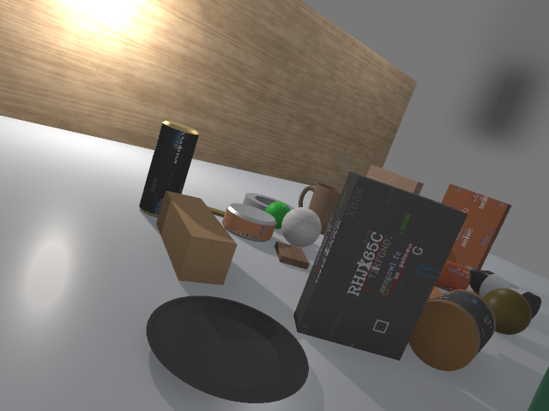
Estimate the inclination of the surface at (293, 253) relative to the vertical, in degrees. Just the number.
90
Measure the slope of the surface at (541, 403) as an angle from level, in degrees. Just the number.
87
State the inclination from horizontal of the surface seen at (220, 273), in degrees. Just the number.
90
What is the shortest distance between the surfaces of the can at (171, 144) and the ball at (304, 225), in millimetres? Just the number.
172
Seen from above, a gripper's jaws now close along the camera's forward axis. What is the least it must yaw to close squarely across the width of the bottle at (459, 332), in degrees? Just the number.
49
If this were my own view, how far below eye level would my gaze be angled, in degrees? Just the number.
11
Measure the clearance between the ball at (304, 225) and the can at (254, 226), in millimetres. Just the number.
11
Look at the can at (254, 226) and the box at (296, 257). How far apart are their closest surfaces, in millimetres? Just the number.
15
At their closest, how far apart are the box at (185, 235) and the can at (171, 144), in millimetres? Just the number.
25
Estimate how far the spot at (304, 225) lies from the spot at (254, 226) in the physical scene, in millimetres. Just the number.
84
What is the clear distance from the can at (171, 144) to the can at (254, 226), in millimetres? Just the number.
77
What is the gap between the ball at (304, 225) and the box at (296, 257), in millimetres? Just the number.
14
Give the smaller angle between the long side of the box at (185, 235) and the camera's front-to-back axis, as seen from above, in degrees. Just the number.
30
